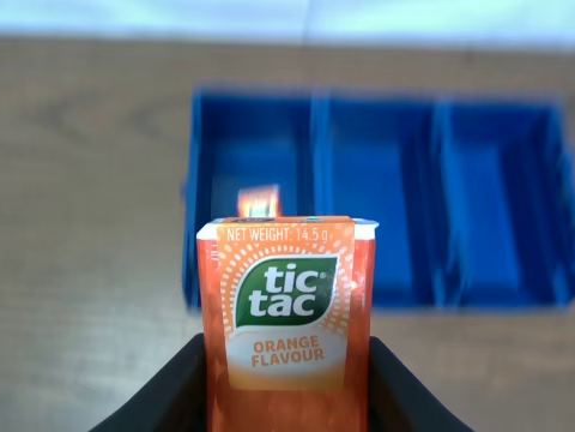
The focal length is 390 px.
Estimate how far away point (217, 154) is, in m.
0.37
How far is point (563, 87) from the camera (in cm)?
43.5
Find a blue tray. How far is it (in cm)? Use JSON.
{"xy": [446, 168], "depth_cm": 30.0}
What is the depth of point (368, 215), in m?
0.37
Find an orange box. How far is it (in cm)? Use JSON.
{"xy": [285, 265], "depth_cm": 8.0}
